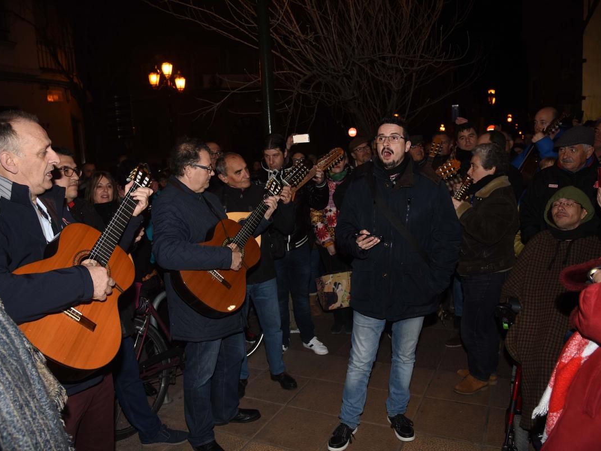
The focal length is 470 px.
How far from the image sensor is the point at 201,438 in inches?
143

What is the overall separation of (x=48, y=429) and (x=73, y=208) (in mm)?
2688

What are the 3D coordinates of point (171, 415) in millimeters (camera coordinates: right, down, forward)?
(-1211, 1784, 4362)

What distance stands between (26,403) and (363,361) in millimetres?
2595

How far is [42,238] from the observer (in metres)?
2.52

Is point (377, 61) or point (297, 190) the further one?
point (377, 61)

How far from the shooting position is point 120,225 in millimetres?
2913

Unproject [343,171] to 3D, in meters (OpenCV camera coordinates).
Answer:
(0.56, -0.70, 5.97)

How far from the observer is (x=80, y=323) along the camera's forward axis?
99.9 inches

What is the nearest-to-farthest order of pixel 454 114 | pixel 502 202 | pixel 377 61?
pixel 502 202 → pixel 377 61 → pixel 454 114

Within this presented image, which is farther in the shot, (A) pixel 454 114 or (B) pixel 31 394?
(A) pixel 454 114

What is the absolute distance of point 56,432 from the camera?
63.6 inches

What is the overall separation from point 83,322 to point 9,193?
30.5 inches

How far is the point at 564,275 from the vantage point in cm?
231

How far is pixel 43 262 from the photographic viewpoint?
2.46 metres

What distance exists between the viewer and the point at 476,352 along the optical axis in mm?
4427

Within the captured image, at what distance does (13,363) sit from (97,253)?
1.35 meters

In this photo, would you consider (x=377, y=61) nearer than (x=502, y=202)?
No

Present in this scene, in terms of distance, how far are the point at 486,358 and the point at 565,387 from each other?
2445 millimetres

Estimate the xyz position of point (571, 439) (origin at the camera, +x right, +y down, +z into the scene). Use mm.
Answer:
(1096, 865, 1894)

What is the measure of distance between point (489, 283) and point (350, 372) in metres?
1.60

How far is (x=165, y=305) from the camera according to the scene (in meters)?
5.39

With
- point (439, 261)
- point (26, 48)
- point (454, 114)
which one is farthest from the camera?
point (26, 48)
